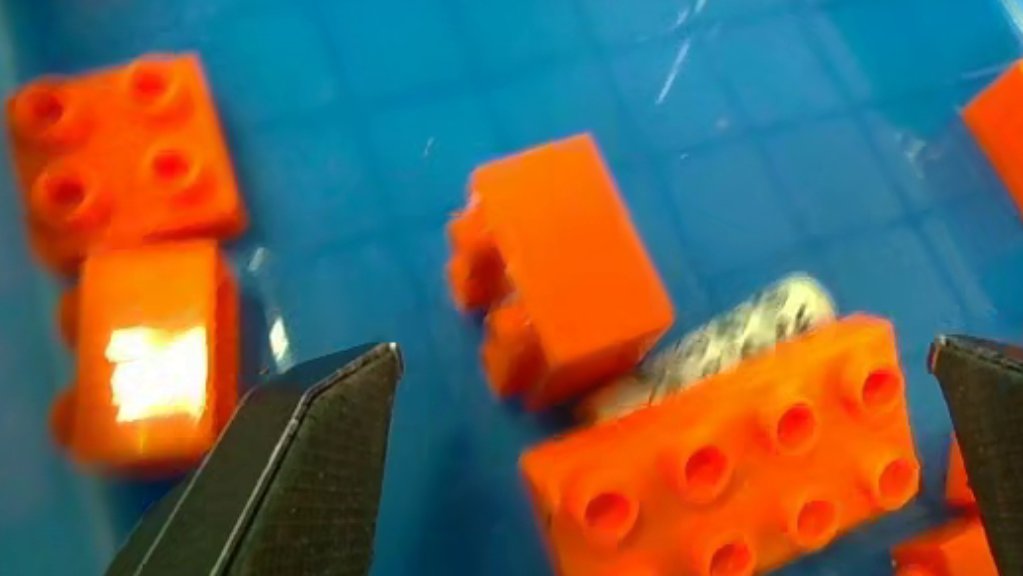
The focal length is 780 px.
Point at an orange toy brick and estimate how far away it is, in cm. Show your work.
Pixel: (669, 503)
Opposite edges: (695, 384), (771, 569)
Size in the image = sqrt((771 - 695)^2 + (569 - 384)^2) = 200 px
Real size: about 2.9 cm
Depth = focal length * real size / size in the image = 780 * 2.9 / 200 = 11.3 cm
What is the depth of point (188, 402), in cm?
10.8
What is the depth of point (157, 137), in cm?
12.6
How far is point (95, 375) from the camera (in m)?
0.105
